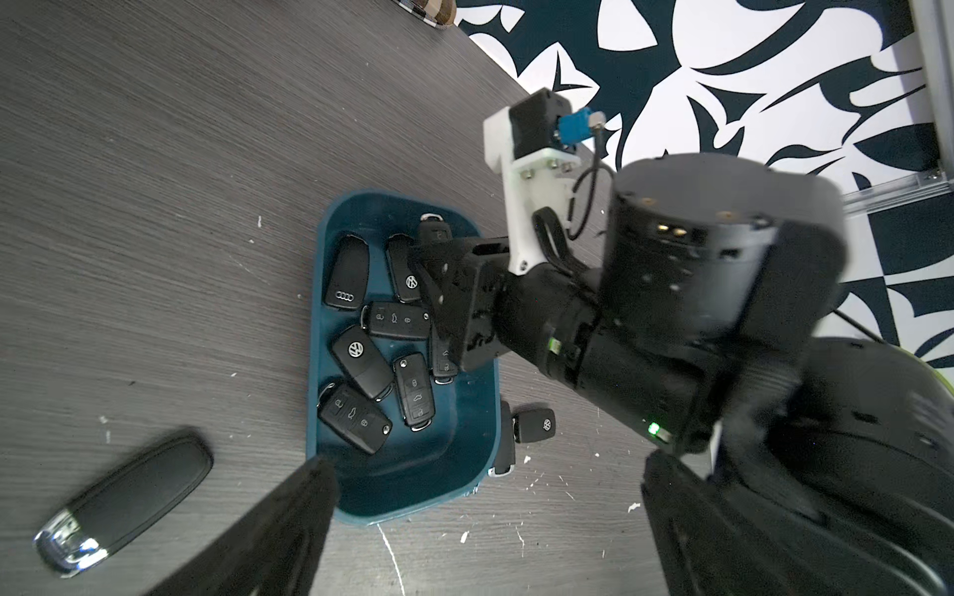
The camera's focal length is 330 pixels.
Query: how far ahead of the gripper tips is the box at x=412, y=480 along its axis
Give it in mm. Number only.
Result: 128
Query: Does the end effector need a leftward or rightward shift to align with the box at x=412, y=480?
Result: left
